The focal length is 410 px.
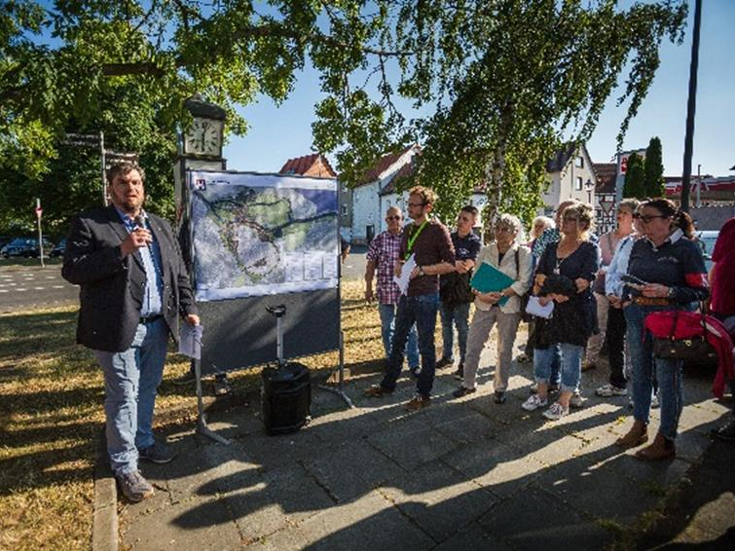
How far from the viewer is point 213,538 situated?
260 cm

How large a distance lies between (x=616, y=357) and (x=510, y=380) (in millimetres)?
1290

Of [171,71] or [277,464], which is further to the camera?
[171,71]

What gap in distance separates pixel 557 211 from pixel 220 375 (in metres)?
4.66

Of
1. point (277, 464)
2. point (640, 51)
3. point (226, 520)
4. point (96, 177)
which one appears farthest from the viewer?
point (96, 177)

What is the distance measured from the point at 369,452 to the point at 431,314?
155cm

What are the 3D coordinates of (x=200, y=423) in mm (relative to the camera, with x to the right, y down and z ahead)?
(-1646, 1458, 3983)

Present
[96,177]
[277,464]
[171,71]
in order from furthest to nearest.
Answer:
[96,177] → [171,71] → [277,464]

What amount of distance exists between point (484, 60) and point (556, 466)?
19.7 ft

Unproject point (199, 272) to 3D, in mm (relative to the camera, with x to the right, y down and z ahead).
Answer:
(-1651, -33, 3974)

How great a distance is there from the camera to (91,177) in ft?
77.7

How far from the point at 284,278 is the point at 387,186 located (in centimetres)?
3963

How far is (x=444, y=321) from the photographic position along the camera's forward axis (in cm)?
596

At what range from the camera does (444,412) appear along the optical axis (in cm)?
442

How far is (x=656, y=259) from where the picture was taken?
344 centimetres

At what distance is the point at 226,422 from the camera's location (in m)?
4.22

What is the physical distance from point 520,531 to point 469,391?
2.30 m

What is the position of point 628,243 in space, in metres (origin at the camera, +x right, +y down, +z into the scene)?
(2.92, -0.35, 4.58)

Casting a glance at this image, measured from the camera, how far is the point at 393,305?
18.4 ft

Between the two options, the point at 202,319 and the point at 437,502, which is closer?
the point at 437,502

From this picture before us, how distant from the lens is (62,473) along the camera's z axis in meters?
3.24

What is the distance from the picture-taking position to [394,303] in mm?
5604

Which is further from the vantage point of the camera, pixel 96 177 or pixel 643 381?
pixel 96 177
